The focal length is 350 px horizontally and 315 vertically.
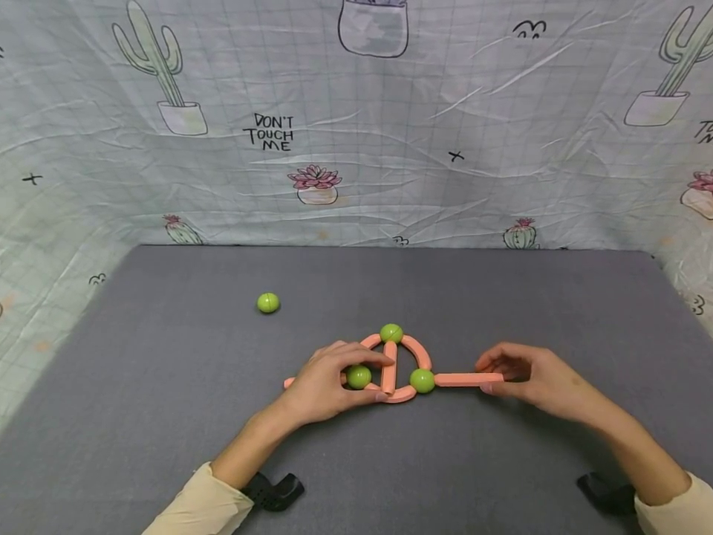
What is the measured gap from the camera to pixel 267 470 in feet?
1.38

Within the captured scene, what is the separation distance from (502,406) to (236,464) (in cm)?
33.3

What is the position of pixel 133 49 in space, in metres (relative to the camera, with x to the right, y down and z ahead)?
(-0.264, -0.286, 0.420)

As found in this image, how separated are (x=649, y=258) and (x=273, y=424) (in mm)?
730

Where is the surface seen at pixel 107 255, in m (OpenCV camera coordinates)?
(-0.468, -0.024, 0.661)

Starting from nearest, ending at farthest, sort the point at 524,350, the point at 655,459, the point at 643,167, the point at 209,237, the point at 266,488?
the point at 655,459 < the point at 266,488 < the point at 524,350 < the point at 643,167 < the point at 209,237

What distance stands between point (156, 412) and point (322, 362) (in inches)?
10.01

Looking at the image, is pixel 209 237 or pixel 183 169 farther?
pixel 209 237

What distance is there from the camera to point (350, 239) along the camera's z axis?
670 mm

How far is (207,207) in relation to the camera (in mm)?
622

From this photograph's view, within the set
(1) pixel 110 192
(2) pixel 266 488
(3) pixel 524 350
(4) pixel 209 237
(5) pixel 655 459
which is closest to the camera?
(5) pixel 655 459

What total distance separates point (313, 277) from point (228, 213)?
0.20 metres

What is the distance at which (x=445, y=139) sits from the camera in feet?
1.59

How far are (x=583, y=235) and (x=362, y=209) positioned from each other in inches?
16.29

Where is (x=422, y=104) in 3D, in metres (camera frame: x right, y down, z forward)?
(0.084, -0.230, 0.446)

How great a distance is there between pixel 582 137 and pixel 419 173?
235 millimetres

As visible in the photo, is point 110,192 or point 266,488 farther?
point 110,192

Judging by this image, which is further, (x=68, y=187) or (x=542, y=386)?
(x=68, y=187)

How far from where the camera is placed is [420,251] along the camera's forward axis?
0.68m

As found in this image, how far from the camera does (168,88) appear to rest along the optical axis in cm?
45.2

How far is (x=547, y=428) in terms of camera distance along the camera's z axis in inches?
17.32

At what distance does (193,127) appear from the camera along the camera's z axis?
489 mm

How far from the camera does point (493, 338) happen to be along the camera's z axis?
534 mm
